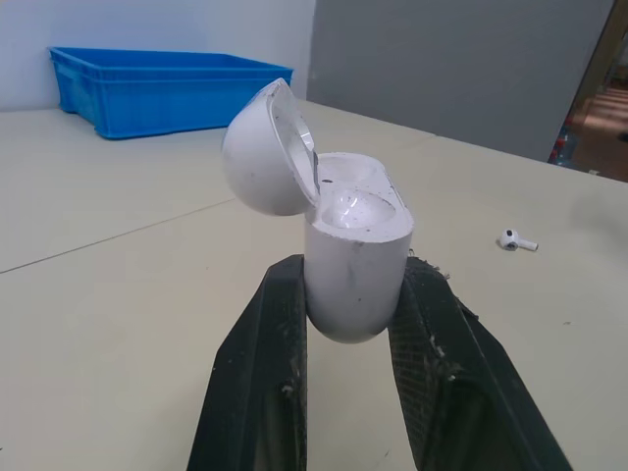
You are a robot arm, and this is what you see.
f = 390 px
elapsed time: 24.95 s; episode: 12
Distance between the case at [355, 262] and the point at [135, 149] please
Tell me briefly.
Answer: I'd say 43.5 centimeters.
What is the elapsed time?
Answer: 24.95 s
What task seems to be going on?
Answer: The gripper seems to be handling an open earbud case.
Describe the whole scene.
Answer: A black gripper holds an open white earbud case above a pale tabletop. A single white earbud lies on the table to the right, and a blue plastic bin sits at the back left. A grey panel stands behind the table.
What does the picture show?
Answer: A black two-fingered gripper holds an open white earbud case over a light-coloured table, with a loose earbud and a blue bin nearby.
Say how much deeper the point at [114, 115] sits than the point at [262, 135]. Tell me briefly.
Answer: The point at [114, 115] is 37.6 centimeters farther back.
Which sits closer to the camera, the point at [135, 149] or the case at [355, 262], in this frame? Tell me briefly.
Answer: The case at [355, 262] sits closer.
